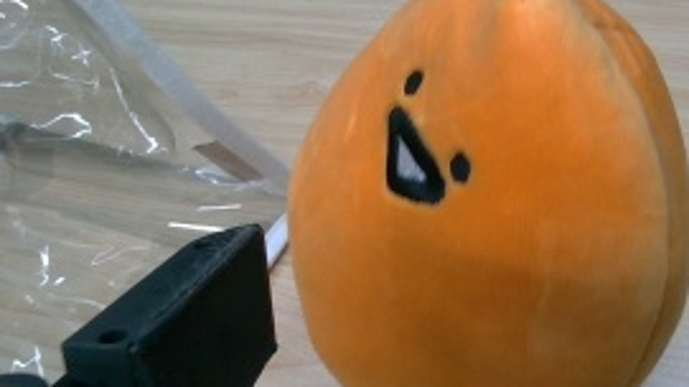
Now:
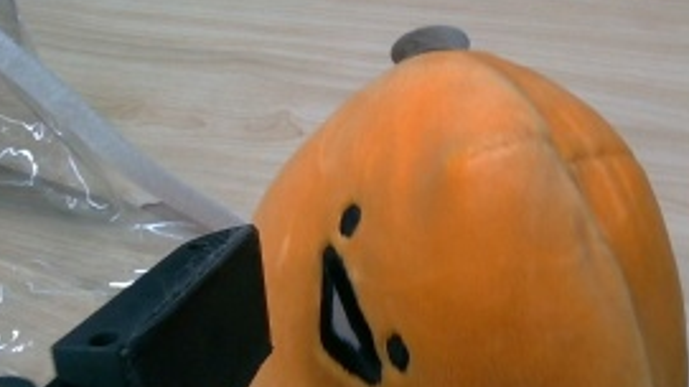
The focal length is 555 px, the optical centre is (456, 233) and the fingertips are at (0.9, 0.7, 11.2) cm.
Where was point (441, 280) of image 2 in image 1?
[497, 93]
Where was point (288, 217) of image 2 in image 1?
[352, 101]
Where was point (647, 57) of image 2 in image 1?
[649, 28]
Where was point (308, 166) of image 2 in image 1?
[370, 60]
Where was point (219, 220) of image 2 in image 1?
[261, 160]
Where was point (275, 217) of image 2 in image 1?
[339, 106]
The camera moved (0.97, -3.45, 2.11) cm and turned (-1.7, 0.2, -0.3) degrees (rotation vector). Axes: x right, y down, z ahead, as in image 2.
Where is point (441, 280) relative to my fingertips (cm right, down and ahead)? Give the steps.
Same point in image 1: (497, 93)
Lens distortion: small
Corrected for the turn = (497, 93) rotated by (1.7, -0.2, 0.3) degrees = (496, 76)
Disparity in y = 76 - 280 = -204 px
Pixels from centre = 76 - 233 = -157 px
Depth = (focal length × move down - pixels from centre × move ahead) / disparity = (555 × (-3.45) - (-157) × 2.11) / (-204) = (-1914.75 - (-331.27)) / (-204) = -1583.48 / (-204) = 7.8 cm
Right of the camera = (x - centre x) × depth / focal length = (441 - 456) × 7.8 / 555 = -0.2 cm
Down from the camera = (y - centre y) × depth / focal length = (280 - 233) × 7.8 / 555 = 0.7 cm
From the fingertips = (right, down, depth) - fingertips = (-0.2, 0.7, 7.8) - (0.9, 0.7, 11.2) = (-1.1, 0.0, -3.4) cm
Between the fingers? maybe
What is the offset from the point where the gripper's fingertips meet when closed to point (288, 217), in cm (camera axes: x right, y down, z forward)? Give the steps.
Same point in image 1: (352, 101)
Lens distortion: small
Corrected for the turn = (352, 101) rotated by (1.7, -0.2, 0.3) degrees = (350, 83)
Disparity in y = 83 - 217 = -134 px
Pixels from centre = 83 - 233 = -150 px
Depth = (focal length × move down - pixels from centre × move ahead) / disparity = (555 × (-3.45) - (-150) × 2.11) / (-134) = (-1914.75 - (-316.5)) / (-134) = -1598.25 / (-134) = 11.9 cm
Right of the camera = (x - centre x) × depth / focal length = (288 - 456) × 11.9 / 555 = -3.6 cm
Down from the camera = (y - centre y) × depth / focal length = (217 - 233) × 11.9 / 555 = -0.3 cm
From the fingertips = (right, down, depth) - fingertips = (-3.6, -0.3, 11.9) - (0.9, 0.7, 11.2) = (-4.5, -1.0, 0.7) cm
Between the fingers? maybe
